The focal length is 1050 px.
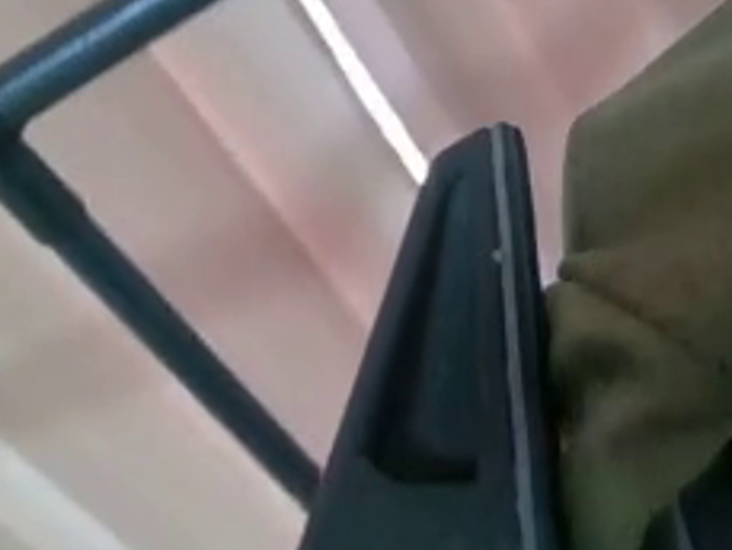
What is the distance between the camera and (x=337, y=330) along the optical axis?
73.1cm

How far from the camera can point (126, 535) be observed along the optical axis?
79.3cm

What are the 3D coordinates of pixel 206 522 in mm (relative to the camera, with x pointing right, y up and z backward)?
(-115, -181, -794)

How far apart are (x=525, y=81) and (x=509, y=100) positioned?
1.6 centimetres

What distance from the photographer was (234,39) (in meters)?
0.592

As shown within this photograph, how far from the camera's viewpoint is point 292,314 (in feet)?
2.346

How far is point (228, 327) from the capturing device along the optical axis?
2.353ft

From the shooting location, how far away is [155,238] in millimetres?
667

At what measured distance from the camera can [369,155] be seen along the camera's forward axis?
2.105 feet

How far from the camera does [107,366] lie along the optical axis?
2.302 feet

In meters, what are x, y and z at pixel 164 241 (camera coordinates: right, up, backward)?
(-0.124, 0.023, -0.668)

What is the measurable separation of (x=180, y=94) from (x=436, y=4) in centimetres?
15.8

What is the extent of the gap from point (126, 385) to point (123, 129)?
18.2 cm

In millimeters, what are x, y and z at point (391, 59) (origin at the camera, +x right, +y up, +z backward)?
(16, 129, -614)

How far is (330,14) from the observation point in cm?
59.3
